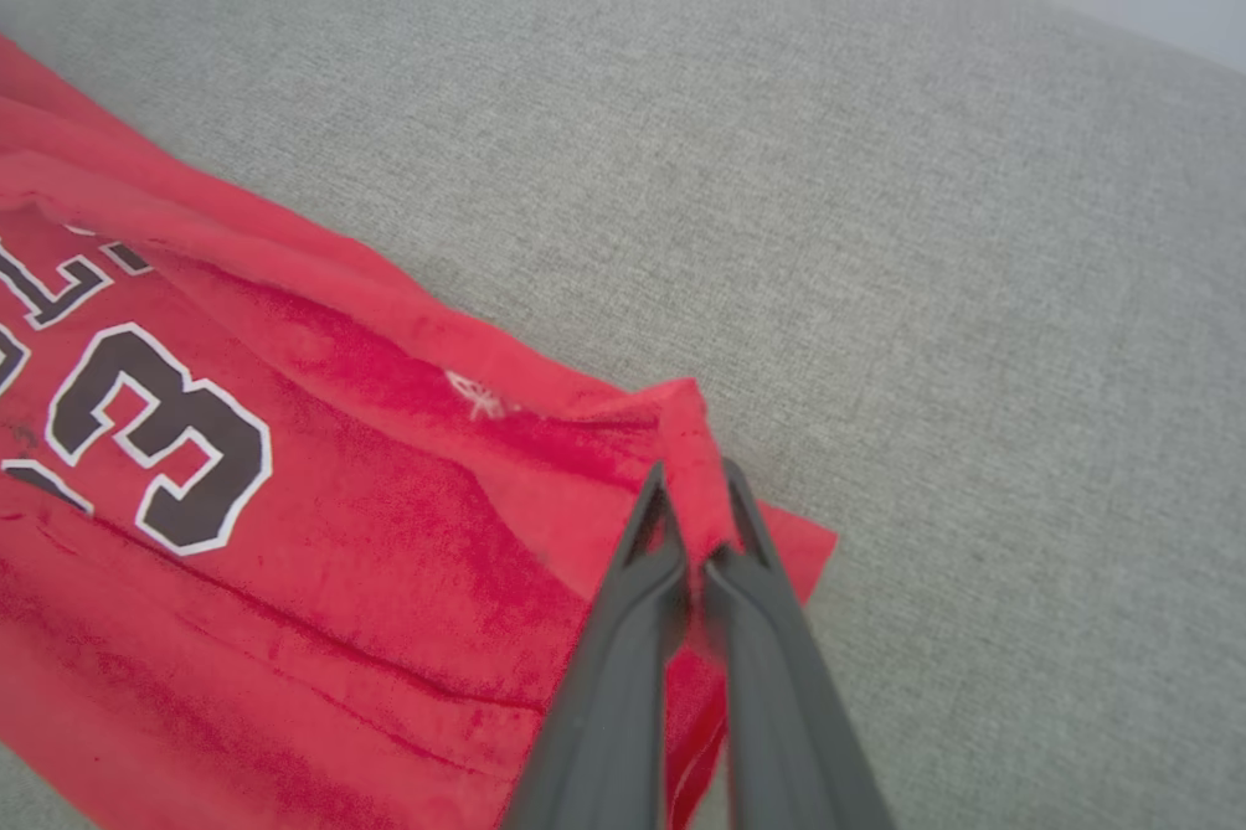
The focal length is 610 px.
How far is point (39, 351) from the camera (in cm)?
18.4
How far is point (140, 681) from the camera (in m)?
0.151
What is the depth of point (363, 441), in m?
0.172
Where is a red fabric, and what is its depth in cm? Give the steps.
Location: (331, 520)
Endpoints: (52, 784), (335, 233)
Apparent size = √((335 - 52)² + (784 - 233)²) = 619 px
Actual size ≈ 16.9 cm
Distance from the camera = focal length · actual size / apparent size = 610 · 16.9 / 619 = 16.7 cm
